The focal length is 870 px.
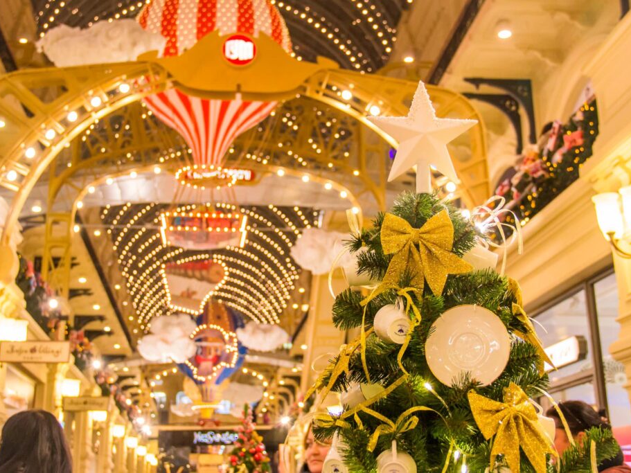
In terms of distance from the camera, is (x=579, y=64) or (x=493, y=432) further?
(x=579, y=64)

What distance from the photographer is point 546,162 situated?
28.1ft

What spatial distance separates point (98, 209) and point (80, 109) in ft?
40.2

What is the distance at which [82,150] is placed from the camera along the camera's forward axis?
15.0 meters

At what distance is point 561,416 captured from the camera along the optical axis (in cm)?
208

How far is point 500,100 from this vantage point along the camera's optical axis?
9926 millimetres

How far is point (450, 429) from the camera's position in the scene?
2103mm

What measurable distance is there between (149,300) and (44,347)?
19785 millimetres

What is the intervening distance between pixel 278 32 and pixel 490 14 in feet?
7.38

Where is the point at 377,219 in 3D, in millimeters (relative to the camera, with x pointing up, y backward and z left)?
(46, -2426, -173)

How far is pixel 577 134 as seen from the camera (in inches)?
305

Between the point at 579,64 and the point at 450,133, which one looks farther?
the point at 579,64

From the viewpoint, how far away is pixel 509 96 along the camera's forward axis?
993cm

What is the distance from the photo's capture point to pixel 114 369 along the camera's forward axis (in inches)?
1281

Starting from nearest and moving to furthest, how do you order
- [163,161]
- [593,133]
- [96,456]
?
1. [593,133]
2. [163,161]
3. [96,456]

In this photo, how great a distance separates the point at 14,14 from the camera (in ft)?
38.1

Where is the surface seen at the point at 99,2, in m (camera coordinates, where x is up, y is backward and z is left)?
(3.47, -13.00, 3.20)

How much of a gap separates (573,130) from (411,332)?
20.7 feet

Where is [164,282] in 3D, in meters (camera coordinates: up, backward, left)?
(-1.49, -28.21, 4.86)

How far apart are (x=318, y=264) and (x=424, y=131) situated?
1274 cm

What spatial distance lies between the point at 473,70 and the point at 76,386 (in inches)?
397

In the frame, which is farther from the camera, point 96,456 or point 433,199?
point 96,456

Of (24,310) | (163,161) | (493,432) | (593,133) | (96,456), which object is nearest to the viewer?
(493,432)
